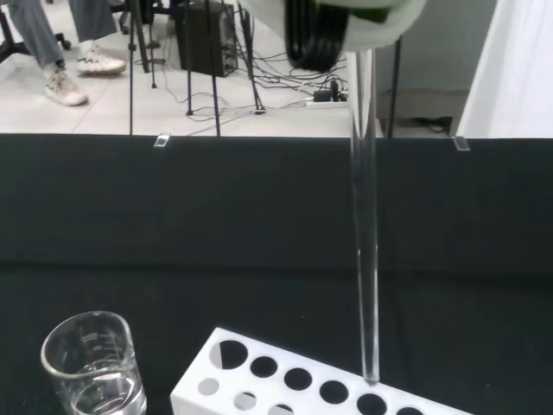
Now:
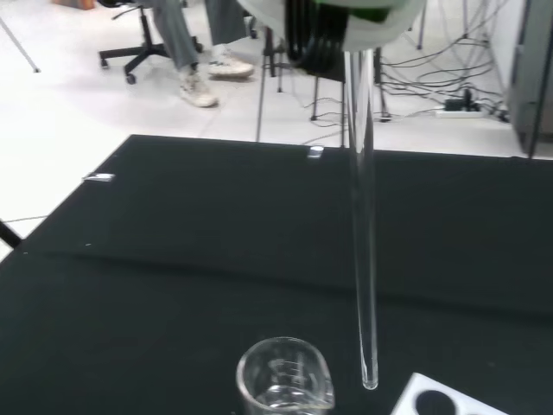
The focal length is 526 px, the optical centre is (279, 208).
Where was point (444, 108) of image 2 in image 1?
[313, 99]
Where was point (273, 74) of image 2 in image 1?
[146, 70]
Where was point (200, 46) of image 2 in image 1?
[67, 43]
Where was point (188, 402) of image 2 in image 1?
[11, 389]
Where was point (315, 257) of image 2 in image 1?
[152, 240]
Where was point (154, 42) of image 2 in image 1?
[15, 40]
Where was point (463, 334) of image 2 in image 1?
[281, 294]
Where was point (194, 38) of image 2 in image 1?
[61, 35]
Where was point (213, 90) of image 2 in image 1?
[82, 87]
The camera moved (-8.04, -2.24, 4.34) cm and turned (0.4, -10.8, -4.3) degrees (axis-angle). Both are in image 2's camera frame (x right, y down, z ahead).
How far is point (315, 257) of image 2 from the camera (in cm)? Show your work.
In image 1: (152, 240)
Lens distortion: small
Corrected for the turn = (152, 240) rotated by (-0.4, 10.8, 4.3) degrees = (251, 237)
Disparity in x = 251 - 315 = -64 px
Pixels from centre = 251 - 279 = -28 px
Depth = (focal length * move right - pixels from centre * move ahead) / disparity = (526 * (-8.04) - (-28) * 4.34) / (-64) = (-4229.04 - (-121.52)) / (-64) = -4107.52 / (-64) = 64.2 cm
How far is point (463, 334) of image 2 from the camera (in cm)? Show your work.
In image 1: (281, 294)
Lens distortion: small
Corrected for the turn = (281, 294) rotated by (-0.4, 10.8, 4.3) degrees = (375, 303)
Disparity in x = 375 - 463 = -88 px
Pixels from centre = 375 - 279 = 96 px
Depth = (focal length * move right - pixels from centre * move ahead) / disparity = (526 * (-8.04) - 96 * 4.34) / (-88) = (-4229.04 - 416.64) / (-88) = -4645.68 / (-88) = 52.8 cm
